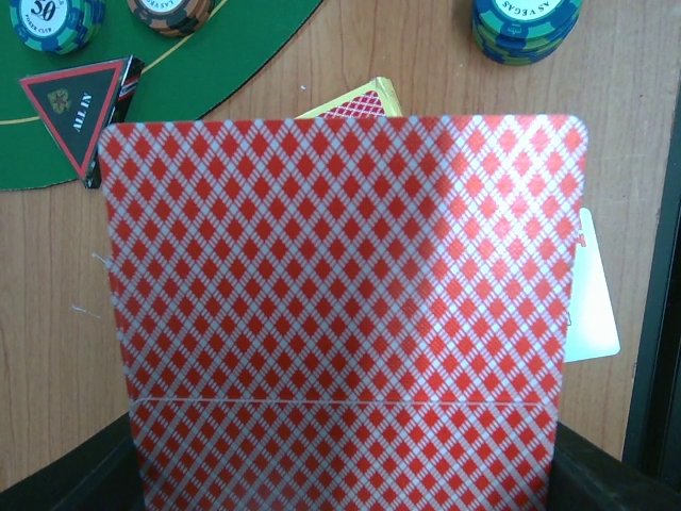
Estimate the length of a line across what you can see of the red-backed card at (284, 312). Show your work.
Real size ≈ 6.3 cm
Edges: (114, 312), (568, 312)
Size in pixels = 568 - 114 = 454 px
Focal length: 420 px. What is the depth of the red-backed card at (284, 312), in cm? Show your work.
Distance = focal length × real size / size in pixels = 420 × 6.3 / 454 = 5.8 cm
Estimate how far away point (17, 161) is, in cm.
22.4
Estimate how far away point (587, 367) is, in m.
0.176
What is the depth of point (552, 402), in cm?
5.9
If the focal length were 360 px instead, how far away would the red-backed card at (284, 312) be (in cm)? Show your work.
Distance = focal length × real size / size in pixels = 360 × 6.3 / 454 = 5.0 cm
